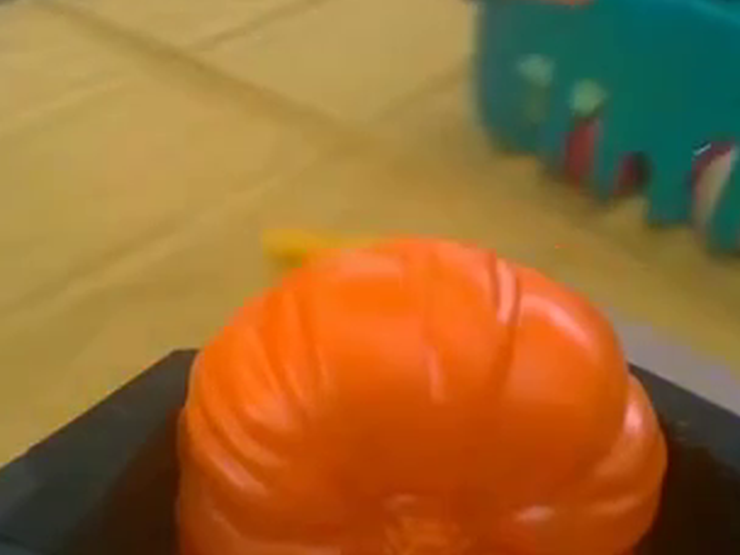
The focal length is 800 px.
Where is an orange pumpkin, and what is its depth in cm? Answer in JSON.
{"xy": [412, 466], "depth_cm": 7.7}
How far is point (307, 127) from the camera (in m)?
0.382
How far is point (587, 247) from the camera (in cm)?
32.7
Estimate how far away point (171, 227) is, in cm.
31.6
